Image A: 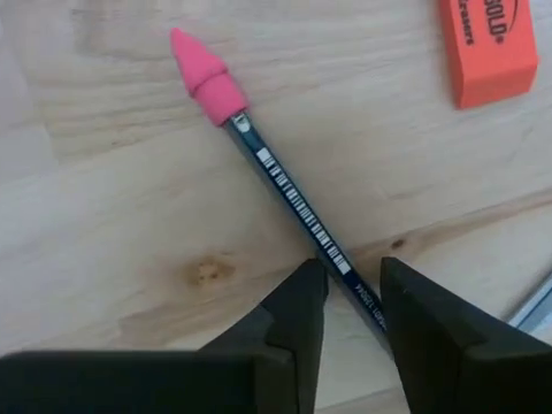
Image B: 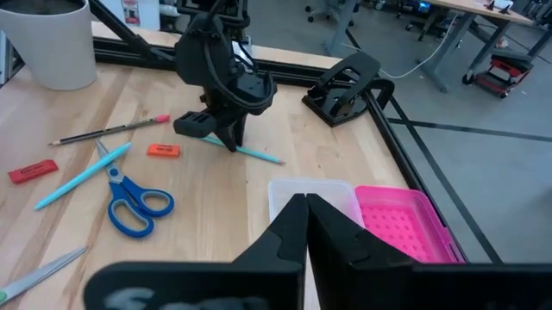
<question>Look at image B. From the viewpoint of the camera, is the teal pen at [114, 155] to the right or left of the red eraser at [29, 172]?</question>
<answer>Right</answer>
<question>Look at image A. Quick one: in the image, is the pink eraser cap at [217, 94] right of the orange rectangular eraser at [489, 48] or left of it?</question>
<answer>Left</answer>
